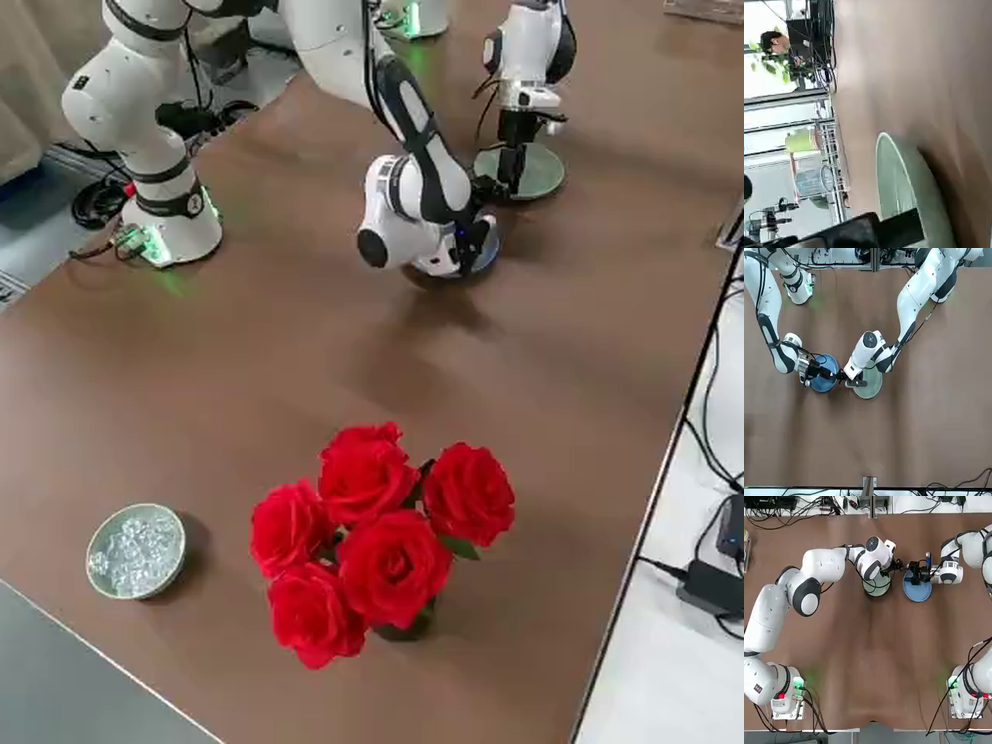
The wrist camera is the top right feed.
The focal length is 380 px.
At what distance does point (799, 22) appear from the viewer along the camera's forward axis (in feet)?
4.219

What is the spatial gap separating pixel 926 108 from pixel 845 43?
55.0 cm

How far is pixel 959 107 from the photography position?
226 mm

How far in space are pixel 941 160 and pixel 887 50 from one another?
166mm

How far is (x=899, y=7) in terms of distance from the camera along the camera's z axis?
32.9cm

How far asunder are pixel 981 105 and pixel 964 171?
0.186 feet

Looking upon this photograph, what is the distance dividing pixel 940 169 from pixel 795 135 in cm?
108.6

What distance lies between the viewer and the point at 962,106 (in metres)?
0.222

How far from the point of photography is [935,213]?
25.0 centimetres

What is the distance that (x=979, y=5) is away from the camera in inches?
7.05

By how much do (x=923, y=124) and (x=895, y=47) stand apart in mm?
97

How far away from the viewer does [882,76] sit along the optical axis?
1.496ft

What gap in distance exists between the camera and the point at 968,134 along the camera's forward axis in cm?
21.7

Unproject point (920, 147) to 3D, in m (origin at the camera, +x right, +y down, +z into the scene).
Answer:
(0.047, 0.021, 0.334)

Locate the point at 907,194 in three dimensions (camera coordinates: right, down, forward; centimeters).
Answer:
(4.0, 7.1, 37.9)

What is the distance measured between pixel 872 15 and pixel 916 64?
176 millimetres

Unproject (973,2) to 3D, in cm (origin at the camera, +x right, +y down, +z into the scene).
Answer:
(5.3, -6.1, 18.5)

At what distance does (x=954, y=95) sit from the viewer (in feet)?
0.760
